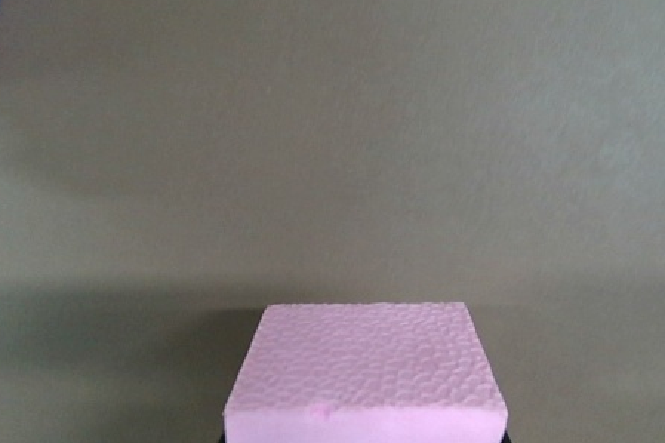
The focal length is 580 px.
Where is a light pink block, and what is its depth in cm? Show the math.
Location: (363, 400)
Opposite edges: (225, 434), (501, 434)
Size in the image = 501 − 225 = 276 px
Physical size ≈ 5.8 cm
Depth = focal length × physical size ÷ size in the image = 580 × 5.8 ÷ 276 = 12.2 cm
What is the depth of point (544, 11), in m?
0.226
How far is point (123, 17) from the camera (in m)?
0.221
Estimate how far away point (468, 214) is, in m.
0.225
